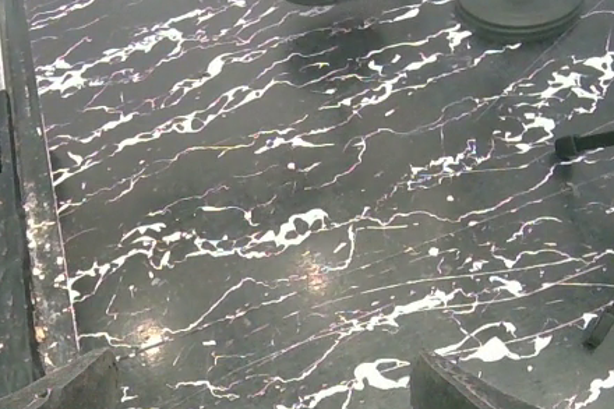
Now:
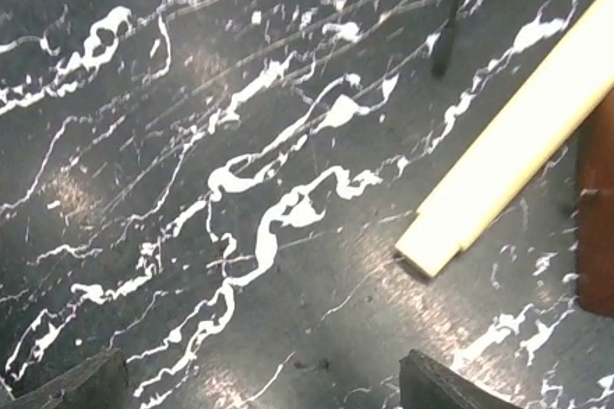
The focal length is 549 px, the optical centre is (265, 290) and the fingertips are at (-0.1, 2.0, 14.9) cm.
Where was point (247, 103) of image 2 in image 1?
[408, 316]
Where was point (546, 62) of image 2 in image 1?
out of view
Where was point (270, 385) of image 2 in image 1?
out of view
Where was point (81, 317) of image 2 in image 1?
out of view
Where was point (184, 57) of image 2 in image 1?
[363, 263]
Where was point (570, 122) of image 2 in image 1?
out of view
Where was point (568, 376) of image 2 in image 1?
out of view
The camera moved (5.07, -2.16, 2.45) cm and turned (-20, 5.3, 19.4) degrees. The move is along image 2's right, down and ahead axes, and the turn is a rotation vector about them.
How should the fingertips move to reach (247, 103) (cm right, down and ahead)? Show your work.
In image 1: (408, 316)
Lens distortion: small
Without the rotation = (408, 316) rotated by (20, -5.3, -19.4) degrees = (329, 81)
Shift in x = 329 - 247 = 82 px
Pixels from centre = 329 - 265 = 64 px
Depth = (focal length × move right - pixels from centre × move ahead) / shift = (549 × 5.07 - 64 × 2.45) / 82 = (2783.43 - 156.8) / 82 = 2626.63 / 82 = 32.0 cm
Right of the camera = (x - centre x) × depth / focal length = (247 - 265) × 32.0 / 549 = -1.0 cm
Down from the camera = (y - centre y) × depth / focal length = (103 - 290) × 32.0 / 549 = -10.9 cm
From the fingertips = (right, down, depth) - fingertips = (-1.0, -10.9, 32.0) - (-0.1, 2.0, 14.9) = (-0.9, -12.9, 17.1) cm
Is that point where the fingertips would close? no
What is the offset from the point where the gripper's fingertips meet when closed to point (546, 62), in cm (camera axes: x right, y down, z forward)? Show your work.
In image 1: out of view, so can't triangulate
Estimated depth ≈ 26.2 cm
Right of the camera ≈ 13.6 cm
Down from the camera ≈ -11.0 cm
From the fingertips = (right, down, depth) - fingertips = (13.6, -11.0, 26.2) - (-0.1, 2.0, 14.9) = (13.7, -13.0, 11.3) cm
Is that point where the fingertips would close? no
